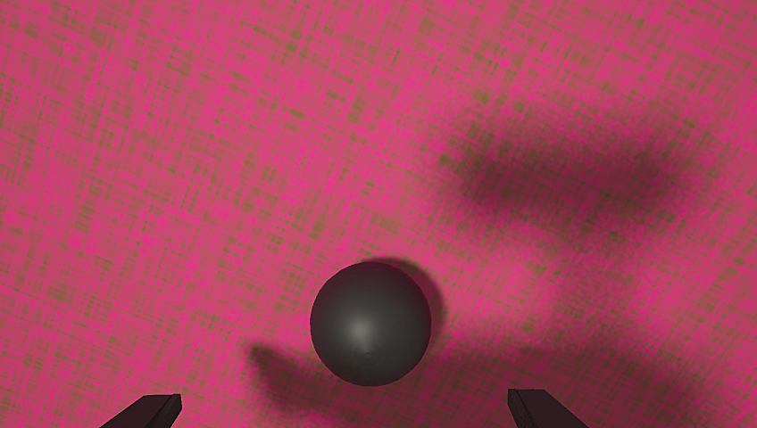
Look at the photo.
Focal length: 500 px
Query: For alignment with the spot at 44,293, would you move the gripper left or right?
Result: left
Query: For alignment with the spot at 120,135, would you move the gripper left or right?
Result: left
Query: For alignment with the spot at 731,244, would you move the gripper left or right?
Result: right
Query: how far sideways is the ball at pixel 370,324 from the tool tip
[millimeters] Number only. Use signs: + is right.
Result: +7
